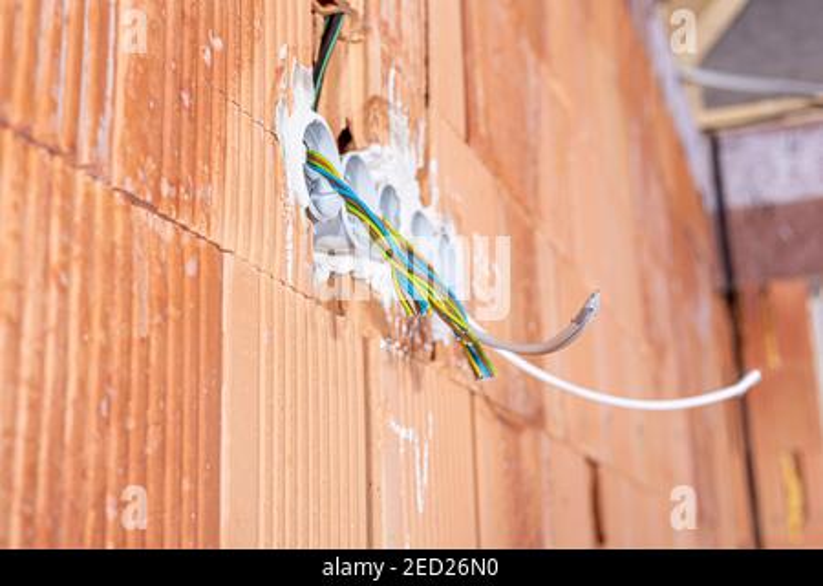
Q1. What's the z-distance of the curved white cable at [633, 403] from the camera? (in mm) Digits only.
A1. 1403

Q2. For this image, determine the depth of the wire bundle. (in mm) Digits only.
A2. 1205

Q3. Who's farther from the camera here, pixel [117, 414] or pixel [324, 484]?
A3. pixel [324, 484]

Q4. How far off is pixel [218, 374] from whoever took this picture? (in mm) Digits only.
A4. 1042

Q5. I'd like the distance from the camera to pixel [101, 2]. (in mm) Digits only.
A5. 983

